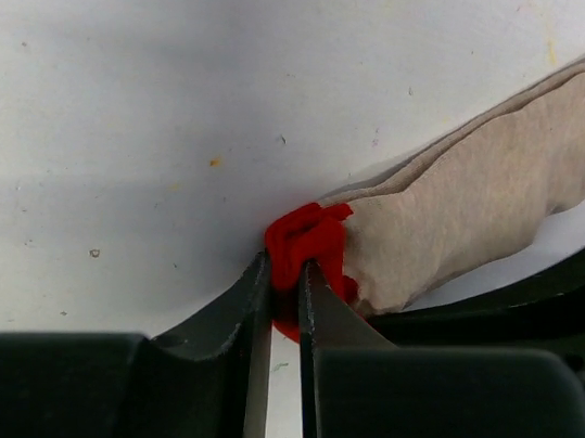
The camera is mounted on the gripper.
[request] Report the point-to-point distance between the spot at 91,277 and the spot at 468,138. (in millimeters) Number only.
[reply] 143
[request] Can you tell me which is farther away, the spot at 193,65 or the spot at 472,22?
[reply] spot at 472,22
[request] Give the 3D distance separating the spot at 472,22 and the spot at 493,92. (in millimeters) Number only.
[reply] 33
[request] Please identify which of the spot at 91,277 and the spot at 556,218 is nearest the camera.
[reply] spot at 91,277
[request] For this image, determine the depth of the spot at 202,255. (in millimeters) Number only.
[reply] 142
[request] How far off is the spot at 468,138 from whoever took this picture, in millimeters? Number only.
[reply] 164
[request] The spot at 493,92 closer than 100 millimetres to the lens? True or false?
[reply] false
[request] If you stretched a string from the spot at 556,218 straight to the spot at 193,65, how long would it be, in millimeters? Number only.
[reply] 223
